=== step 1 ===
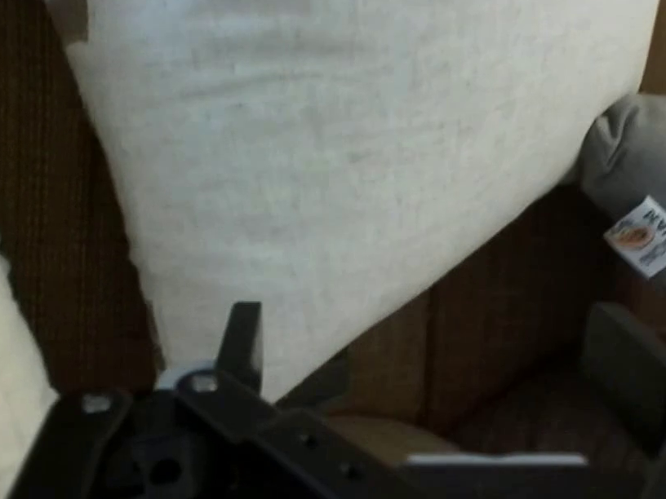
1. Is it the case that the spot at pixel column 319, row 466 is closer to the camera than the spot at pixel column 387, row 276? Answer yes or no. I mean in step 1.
yes
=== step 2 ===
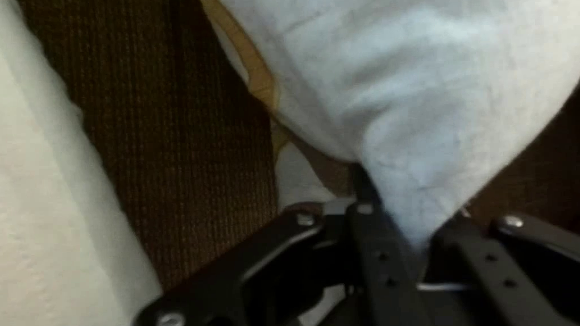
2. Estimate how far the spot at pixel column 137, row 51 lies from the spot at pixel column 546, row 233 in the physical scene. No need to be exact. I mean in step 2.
23 centimetres
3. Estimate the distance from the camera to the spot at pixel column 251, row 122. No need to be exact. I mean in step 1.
24 centimetres
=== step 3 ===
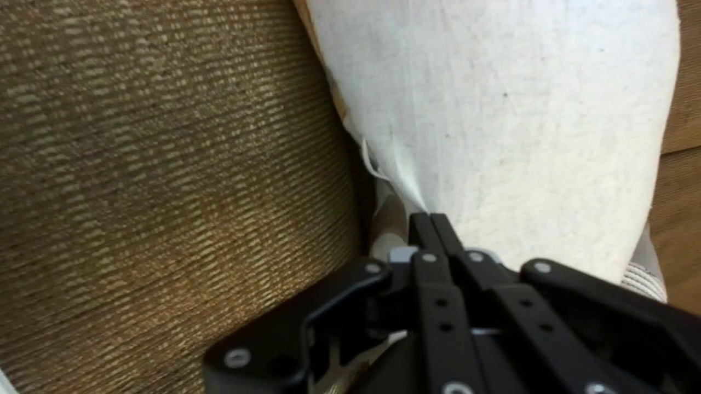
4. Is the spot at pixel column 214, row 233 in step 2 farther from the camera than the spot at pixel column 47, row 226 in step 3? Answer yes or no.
yes
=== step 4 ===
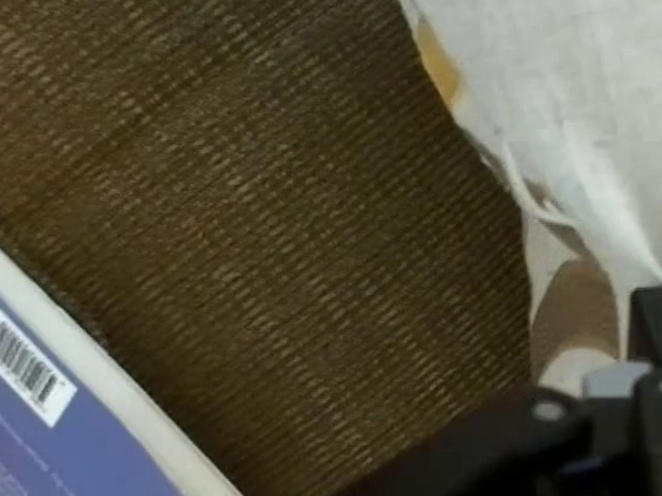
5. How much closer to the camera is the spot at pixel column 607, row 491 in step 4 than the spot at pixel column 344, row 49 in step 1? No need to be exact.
12 centimetres
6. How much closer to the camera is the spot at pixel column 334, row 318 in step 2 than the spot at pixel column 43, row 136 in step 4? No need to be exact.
23 centimetres
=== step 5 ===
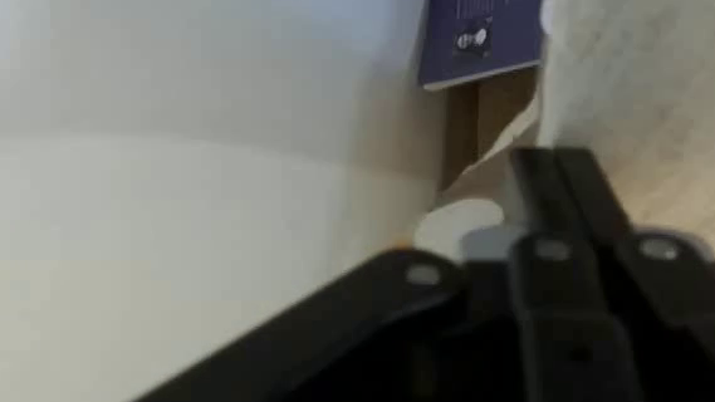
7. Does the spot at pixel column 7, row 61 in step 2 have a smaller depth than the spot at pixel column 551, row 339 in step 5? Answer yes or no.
no
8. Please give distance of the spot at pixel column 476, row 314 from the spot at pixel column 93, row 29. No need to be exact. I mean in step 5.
56 centimetres
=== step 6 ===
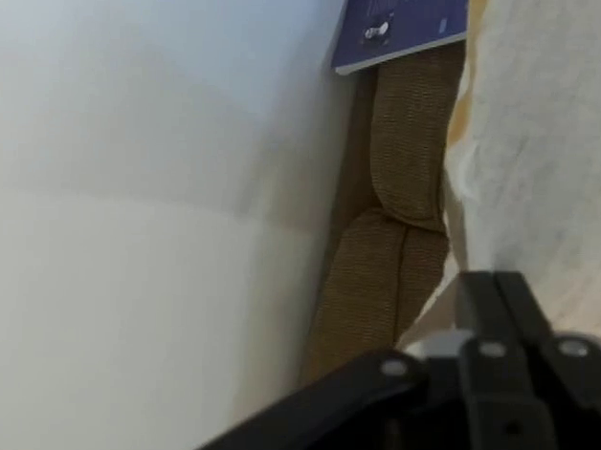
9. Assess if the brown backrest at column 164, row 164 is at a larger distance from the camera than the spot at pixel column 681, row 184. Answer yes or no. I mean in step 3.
no
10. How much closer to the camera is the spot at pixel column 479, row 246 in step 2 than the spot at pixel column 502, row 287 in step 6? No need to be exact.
5 centimetres
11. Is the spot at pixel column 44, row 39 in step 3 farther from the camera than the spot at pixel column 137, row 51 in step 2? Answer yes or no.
no
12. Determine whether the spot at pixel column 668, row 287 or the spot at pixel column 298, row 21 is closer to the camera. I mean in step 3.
the spot at pixel column 298, row 21
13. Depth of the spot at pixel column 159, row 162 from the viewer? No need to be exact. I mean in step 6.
67 centimetres
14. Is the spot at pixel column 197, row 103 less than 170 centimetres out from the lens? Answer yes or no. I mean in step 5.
yes
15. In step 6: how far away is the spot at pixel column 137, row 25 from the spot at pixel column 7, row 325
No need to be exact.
28 centimetres
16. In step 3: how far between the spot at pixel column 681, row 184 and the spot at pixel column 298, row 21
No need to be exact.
65 centimetres
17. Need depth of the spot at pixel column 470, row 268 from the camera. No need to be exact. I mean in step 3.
12 centimetres
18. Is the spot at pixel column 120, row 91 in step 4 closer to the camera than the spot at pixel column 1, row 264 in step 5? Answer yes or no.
yes
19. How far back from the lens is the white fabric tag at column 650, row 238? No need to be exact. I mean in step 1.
39 centimetres
